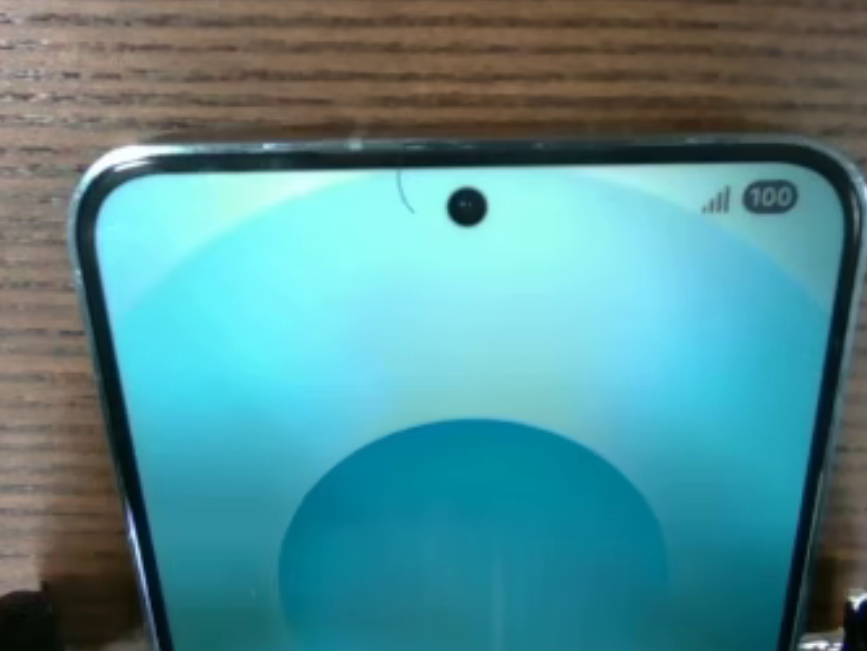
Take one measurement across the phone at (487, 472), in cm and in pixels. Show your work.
Real span ≈ 7.0 cm
Edges: (118, 472), (821, 472)
Apparent span = 821 - 118 = 703 px
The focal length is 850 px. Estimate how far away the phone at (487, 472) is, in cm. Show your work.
Distance = focal length · real span / apparent span = 850 · 7.0 / 703 = 8.5 cm
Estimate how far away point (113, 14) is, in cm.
7.5
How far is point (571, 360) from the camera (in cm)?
8.0
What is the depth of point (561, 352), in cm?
7.9
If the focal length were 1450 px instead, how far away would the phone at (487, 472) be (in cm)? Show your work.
Distance = focal length · real span / apparent span = 1450 · 7.0 / 703 = 14.4 cm
